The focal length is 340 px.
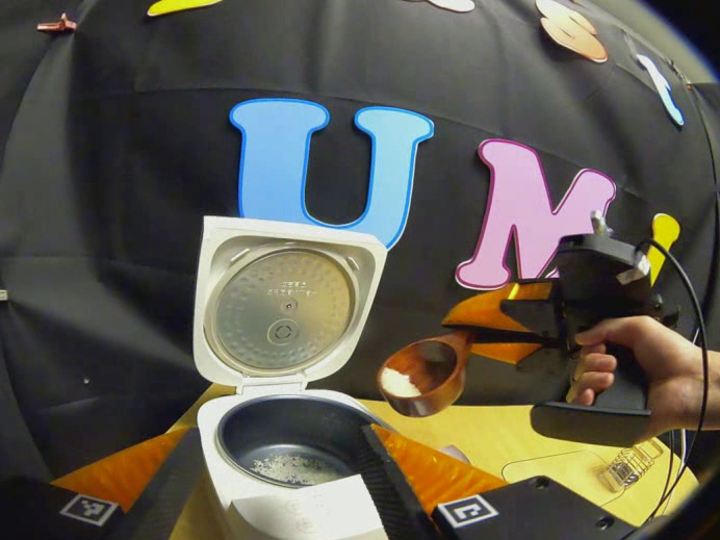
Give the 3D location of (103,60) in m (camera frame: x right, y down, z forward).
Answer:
(-0.463, -0.495, 0.386)

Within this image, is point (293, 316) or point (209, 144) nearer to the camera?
point (293, 316)

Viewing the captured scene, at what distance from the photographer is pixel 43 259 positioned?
418 millimetres

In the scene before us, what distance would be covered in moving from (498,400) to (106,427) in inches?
38.35

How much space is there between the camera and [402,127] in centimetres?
50.6

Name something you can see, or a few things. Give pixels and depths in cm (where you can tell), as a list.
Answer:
- white rice cooker [299, 524]: 16.3 cm
- wooden spoon [422, 377]

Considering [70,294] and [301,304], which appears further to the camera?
[70,294]

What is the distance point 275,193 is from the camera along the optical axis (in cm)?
51.7

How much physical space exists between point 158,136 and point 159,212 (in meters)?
0.160

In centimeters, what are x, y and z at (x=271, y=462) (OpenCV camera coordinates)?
(-11.1, 31.3, 39.0)

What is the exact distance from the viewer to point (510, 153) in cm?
52.4

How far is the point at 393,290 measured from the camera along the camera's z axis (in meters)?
0.595

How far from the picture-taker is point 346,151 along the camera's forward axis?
51.2cm

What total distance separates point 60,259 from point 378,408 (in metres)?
0.769

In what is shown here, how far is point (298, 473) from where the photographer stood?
37.8 centimetres

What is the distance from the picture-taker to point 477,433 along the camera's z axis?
63.4 cm

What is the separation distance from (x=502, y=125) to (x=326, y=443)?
26.15 inches

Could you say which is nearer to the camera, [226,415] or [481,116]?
[226,415]
